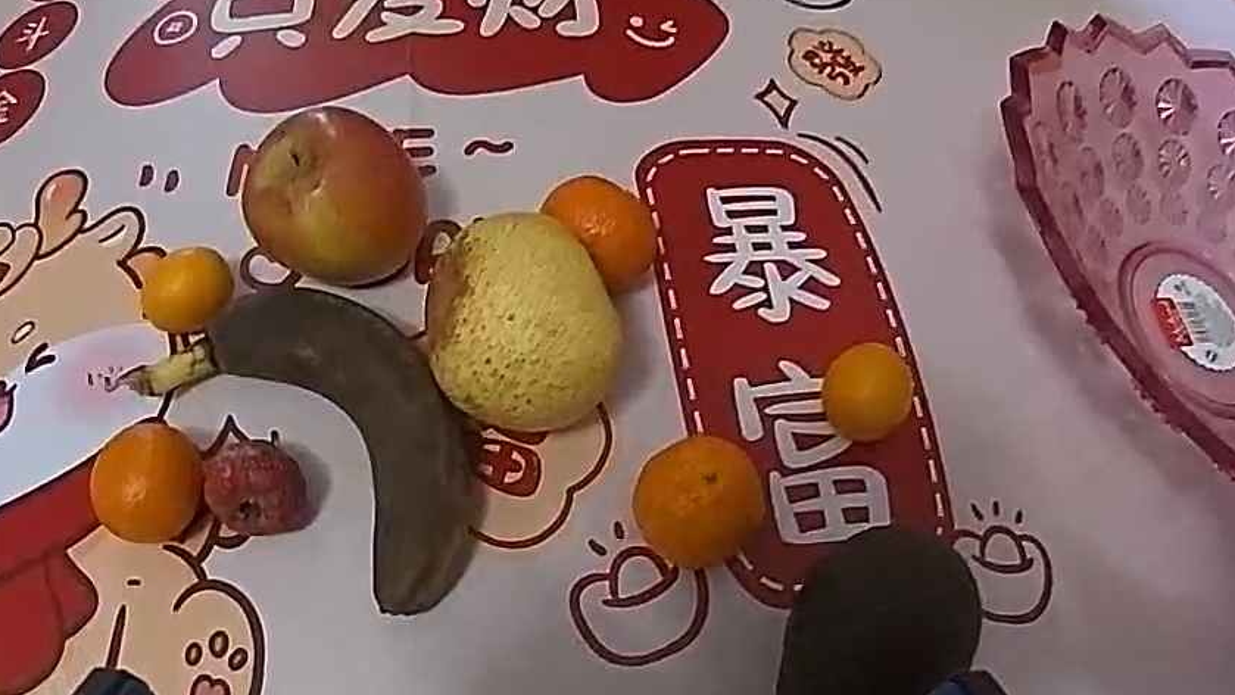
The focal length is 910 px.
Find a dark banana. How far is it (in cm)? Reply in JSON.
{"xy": [374, 427], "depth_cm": 28.8}
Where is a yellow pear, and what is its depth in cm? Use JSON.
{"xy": [521, 320], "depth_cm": 26.1}
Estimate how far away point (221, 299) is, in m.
0.32
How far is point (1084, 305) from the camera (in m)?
0.26
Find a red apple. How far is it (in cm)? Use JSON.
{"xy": [334, 192], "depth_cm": 30.2}
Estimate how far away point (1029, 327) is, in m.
0.34
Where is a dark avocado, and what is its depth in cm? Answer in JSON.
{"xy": [876, 658], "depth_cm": 22.6}
